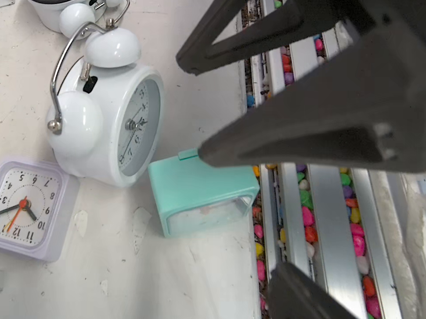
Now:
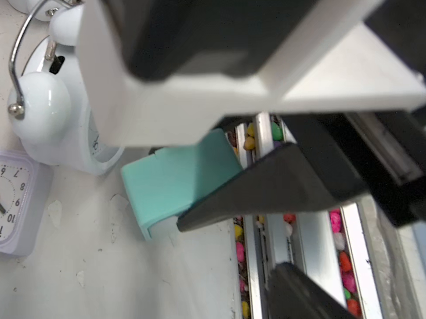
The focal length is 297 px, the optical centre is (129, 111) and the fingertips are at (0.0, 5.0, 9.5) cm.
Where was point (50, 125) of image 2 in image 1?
[83, 140]
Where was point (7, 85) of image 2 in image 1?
[44, 101]
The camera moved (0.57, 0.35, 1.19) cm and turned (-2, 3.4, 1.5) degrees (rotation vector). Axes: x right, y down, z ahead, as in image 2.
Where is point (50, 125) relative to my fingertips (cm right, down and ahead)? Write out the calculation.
Same point in image 1: (83, 140)
Lens distortion: small
Corrected for the turn = (83, 140) rotated by (2, -3.4, -1.5) degrees = (66, 131)
Parallax in x = 66 - 50 = 16 px
Pixels from centre = 66 - 129 = -63 px
Depth = (focal length * move right - pixels from centre * move ahead) / parallax = (297 * 0.57 - (-63) * 1.19) / 16 = (169.29 - (-74.97)) / 16 = 244.26 / 16 = 15.3 cm
Right of the camera = (x - centre x) * depth / focal length = (50 - 129) * 15.3 / 297 = -4.1 cm
Down from the camera = (y - centre y) * depth / focal length = (125 - 111) * 15.3 / 297 = 0.7 cm
From the fingertips = (right, down, depth) - fingertips = (-4.1, 0.7, 15.3) - (0.0, 5.0, 9.5) = (-4.1, -4.3, 5.8) cm
Between the fingers? no
